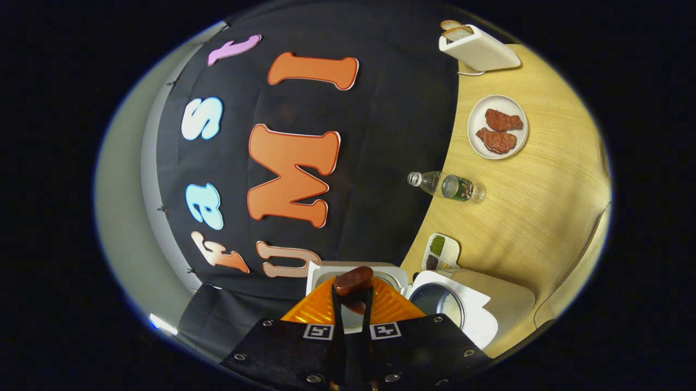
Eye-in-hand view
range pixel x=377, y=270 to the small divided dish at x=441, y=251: 29.5 cm.
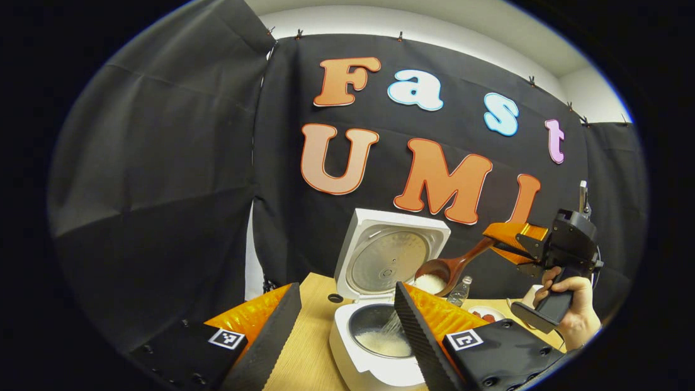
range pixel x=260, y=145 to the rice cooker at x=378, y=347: 98.1 cm.
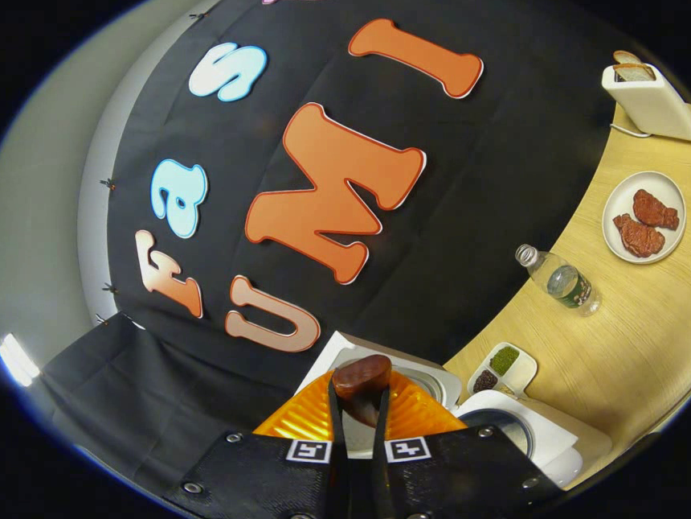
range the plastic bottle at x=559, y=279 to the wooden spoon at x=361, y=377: 35.2 cm.
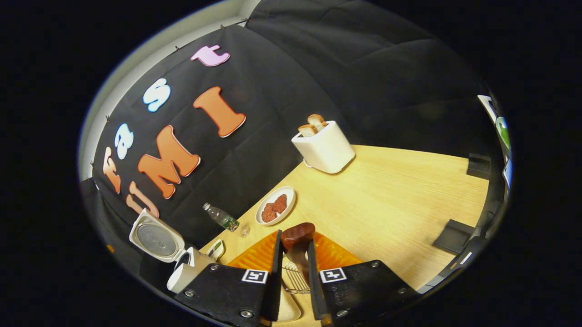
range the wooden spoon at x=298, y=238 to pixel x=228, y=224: 50.0 cm.
